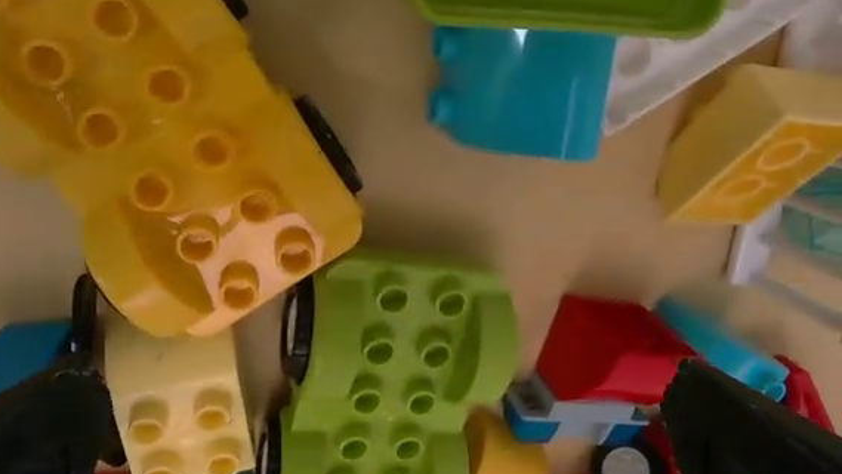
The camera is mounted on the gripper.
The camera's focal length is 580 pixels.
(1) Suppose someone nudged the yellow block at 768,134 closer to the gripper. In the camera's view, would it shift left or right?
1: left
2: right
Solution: 1
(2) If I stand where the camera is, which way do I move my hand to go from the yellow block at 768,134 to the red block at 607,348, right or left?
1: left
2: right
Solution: 1
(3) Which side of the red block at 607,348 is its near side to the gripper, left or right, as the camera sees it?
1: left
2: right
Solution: 1
